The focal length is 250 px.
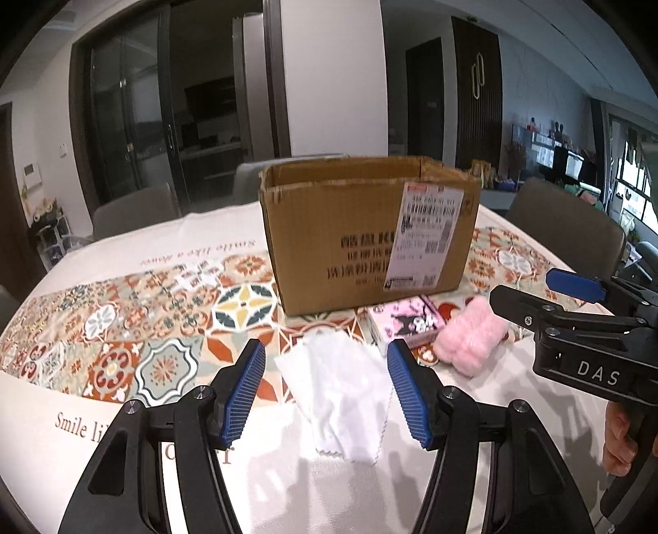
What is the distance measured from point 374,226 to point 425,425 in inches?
7.68

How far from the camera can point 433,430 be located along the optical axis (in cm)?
6.2

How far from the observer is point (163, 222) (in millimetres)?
657

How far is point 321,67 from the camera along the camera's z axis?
103.1 centimetres

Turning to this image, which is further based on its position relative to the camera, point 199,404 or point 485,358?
point 485,358

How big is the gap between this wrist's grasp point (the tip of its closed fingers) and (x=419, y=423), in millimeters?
70

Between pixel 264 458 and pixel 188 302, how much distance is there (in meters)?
0.247

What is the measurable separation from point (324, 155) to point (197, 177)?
2.971 meters

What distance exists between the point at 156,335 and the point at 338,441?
25.6 centimetres

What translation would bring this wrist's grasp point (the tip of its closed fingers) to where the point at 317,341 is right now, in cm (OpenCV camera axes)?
(-0.8, 3.0, 12.8)

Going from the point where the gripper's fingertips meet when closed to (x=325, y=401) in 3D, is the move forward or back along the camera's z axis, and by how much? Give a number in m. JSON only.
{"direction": "forward", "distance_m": 0.071}

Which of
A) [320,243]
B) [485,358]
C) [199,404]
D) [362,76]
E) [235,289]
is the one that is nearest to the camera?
[199,404]

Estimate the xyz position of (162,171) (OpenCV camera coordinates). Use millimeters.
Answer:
(-1082, -719, 1309)

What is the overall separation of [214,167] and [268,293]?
128.32 inches

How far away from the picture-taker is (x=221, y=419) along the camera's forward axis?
66 mm

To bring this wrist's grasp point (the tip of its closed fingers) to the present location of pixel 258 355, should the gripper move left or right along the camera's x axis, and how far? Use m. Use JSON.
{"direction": "left", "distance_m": 0.030}

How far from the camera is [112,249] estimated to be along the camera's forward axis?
53.2cm

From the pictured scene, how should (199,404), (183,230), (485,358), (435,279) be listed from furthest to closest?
(183,230) → (435,279) → (485,358) → (199,404)

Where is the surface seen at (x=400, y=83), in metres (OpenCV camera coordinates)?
(1.053, -2.759, 2.655)

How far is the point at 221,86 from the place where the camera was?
240.2 cm

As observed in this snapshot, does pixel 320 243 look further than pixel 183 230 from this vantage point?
No

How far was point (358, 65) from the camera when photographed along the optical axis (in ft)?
3.424

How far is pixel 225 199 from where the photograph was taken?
2973 mm

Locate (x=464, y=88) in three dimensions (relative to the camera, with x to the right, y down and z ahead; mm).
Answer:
(1380, -1903, 1690)

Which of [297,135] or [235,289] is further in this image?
[297,135]

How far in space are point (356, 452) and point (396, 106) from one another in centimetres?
398.1

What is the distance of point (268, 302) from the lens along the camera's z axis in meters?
0.317
